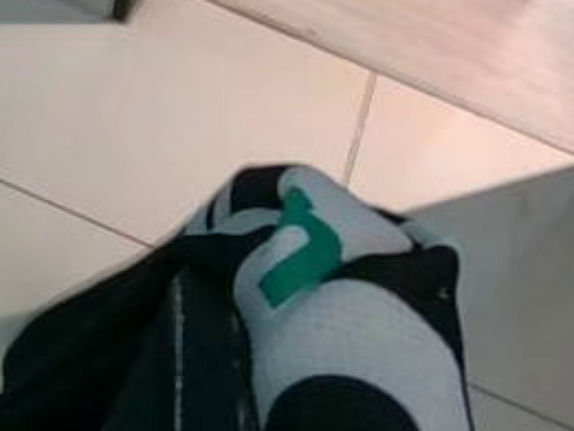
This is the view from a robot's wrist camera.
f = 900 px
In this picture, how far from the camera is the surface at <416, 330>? about 0.09 m
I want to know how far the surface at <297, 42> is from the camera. about 1.40 m
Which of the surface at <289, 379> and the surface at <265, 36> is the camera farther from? the surface at <265, 36>
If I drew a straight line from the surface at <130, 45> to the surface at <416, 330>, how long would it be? about 1.24 m
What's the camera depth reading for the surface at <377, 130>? about 1.31 m
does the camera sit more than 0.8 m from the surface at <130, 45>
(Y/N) Y
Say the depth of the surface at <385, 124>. about 1.32 m
